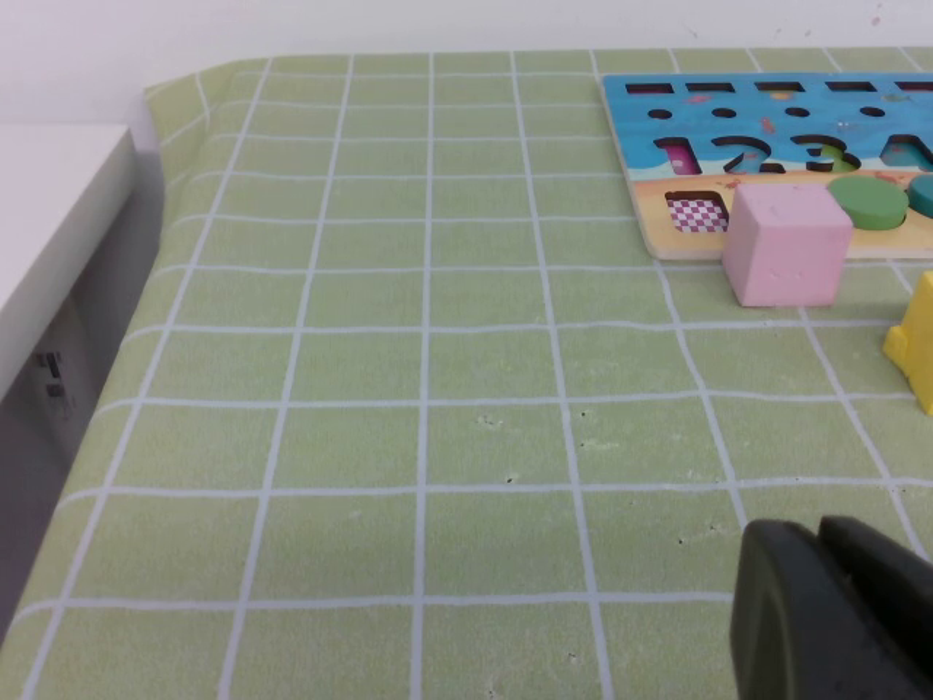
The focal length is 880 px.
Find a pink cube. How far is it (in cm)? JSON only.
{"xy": [789, 234], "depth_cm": 32.9}
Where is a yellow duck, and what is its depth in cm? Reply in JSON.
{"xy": [908, 343], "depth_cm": 31.5}
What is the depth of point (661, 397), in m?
0.309
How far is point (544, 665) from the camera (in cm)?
23.0
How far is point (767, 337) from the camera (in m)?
0.336
